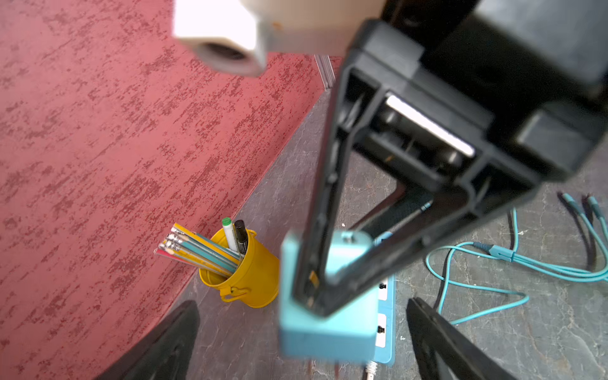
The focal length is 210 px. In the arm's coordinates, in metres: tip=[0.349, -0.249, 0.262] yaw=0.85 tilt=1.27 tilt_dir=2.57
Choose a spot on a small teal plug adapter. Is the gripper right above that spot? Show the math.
Small teal plug adapter: pixel (325, 335)
Where the gripper would land: (302, 309)
Offset right in the picture: about 0.012 m
Offset up in the picture: about -0.011 m
Picture right, in the arm's axes = (cos(yaw), sin(yaw)) = (cos(0.85), sin(0.85)) = (0.660, 0.751)
Picture up, in the arm's axes = (-sin(yaw), cos(yaw)) = (-0.751, 0.660)
Move = offset right * picture right + offset up * picture up = 0.012 * (0.660, 0.751) + (-0.011) * (-0.751, 0.660) = (0.016, 0.002) m
Goal = tip + move = (0.349, -0.249) + (0.016, 0.002) = (0.365, -0.247) m
Distance to move = sqrt(0.016^2 + 0.002^2) = 0.016 m
Lined up (within 0.02 m)? 0.016 < 0.02, so yes
